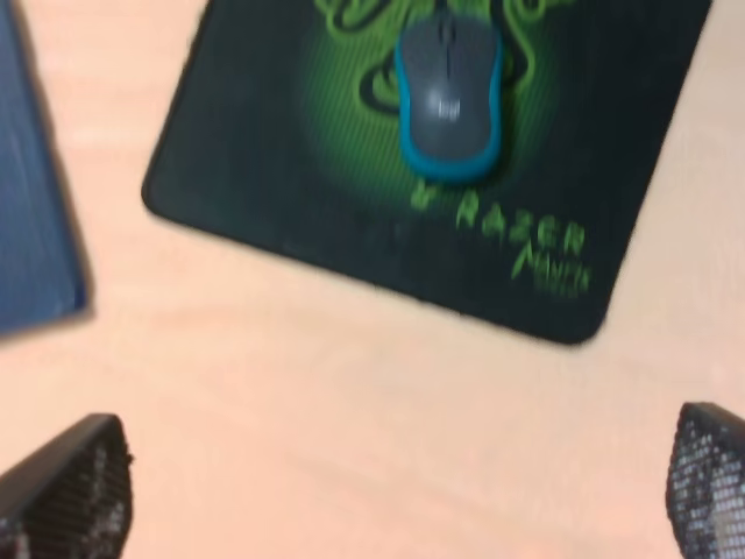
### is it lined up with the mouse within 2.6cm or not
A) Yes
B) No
B

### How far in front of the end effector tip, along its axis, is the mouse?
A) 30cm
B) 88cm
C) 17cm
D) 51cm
A

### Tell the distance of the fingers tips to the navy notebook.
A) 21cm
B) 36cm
B

